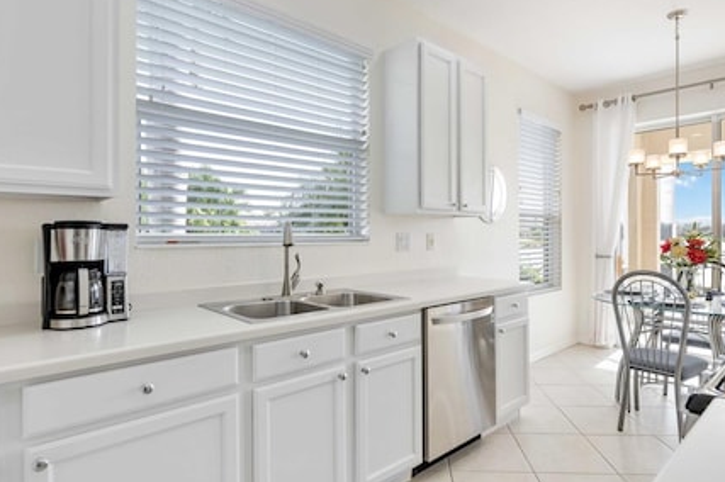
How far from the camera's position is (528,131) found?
14.3ft

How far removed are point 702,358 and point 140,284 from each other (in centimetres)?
335

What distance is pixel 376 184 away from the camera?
9.36 feet

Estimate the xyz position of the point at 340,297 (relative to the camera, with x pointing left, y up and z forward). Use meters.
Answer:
(0.11, -0.30, 2.46)

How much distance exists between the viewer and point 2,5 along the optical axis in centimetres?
141

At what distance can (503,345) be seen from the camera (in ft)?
8.97

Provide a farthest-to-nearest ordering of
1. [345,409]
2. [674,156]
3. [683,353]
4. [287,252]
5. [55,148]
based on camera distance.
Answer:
1. [674,156]
2. [683,353]
3. [287,252]
4. [345,409]
5. [55,148]

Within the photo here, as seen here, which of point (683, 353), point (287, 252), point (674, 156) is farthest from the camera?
point (674, 156)

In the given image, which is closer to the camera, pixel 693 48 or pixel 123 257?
pixel 123 257

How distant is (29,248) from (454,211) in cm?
223

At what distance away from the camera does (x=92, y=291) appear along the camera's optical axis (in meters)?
1.62

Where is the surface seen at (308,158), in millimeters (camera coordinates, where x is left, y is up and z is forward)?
(300, 469, 2549)

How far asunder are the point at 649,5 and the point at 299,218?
283 cm

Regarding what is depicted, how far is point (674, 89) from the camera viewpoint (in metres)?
4.22

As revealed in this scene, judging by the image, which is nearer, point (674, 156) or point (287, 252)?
point (287, 252)

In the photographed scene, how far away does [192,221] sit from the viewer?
2143 mm

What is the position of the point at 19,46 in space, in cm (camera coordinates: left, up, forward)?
(106, 61, 144)

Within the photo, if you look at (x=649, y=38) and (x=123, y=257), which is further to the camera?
(x=649, y=38)

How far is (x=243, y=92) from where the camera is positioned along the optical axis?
2.30 metres

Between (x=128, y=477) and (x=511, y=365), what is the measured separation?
7.16 ft

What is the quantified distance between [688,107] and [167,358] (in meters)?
4.96

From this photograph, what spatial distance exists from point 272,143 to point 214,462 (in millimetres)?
1523

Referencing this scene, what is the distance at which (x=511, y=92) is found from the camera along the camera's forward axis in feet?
13.2
